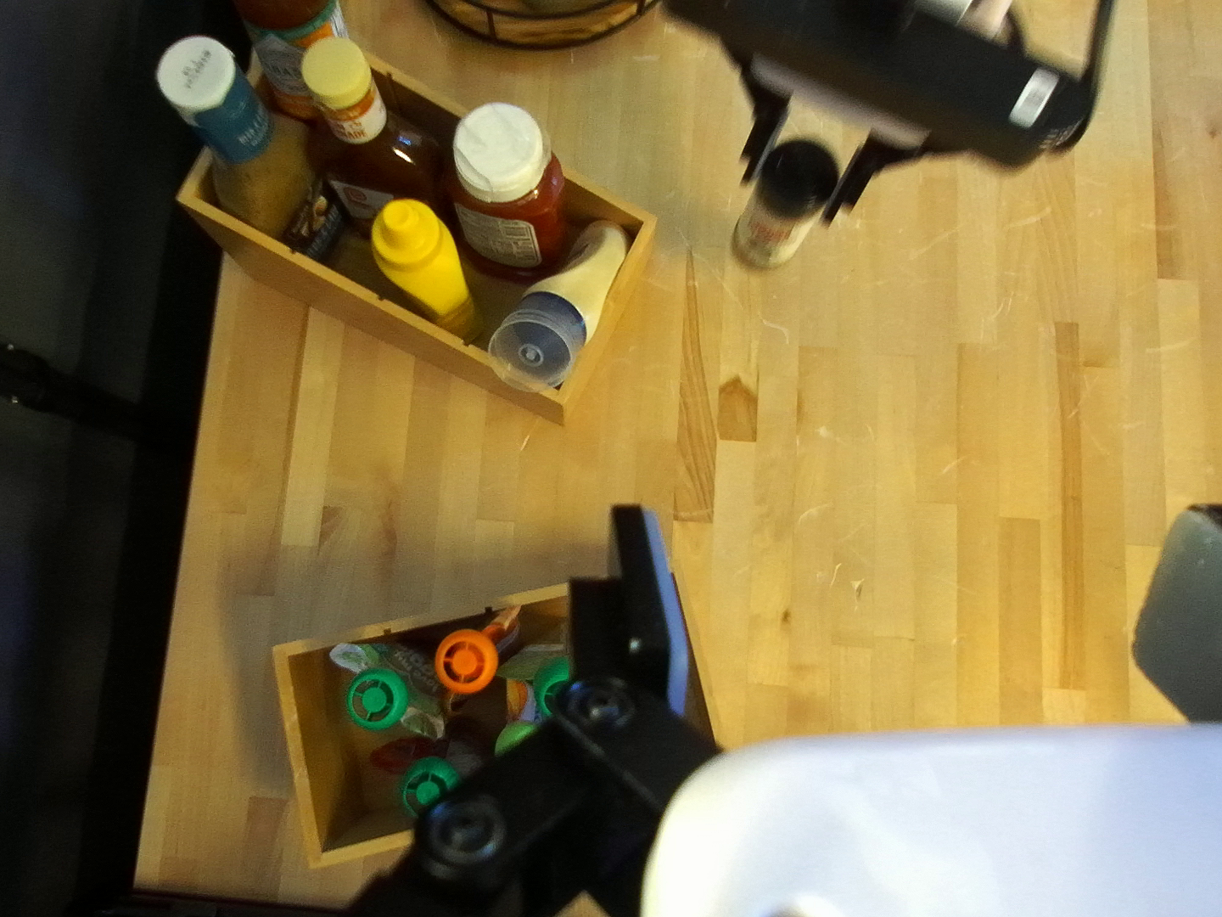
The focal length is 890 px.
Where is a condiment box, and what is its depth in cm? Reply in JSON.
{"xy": [318, 289], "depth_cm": 60.8}
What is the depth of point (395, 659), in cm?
51.0
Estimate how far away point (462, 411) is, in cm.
65.5
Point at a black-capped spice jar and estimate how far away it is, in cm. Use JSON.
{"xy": [777, 231], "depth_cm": 54.8}
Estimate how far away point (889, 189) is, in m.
0.67
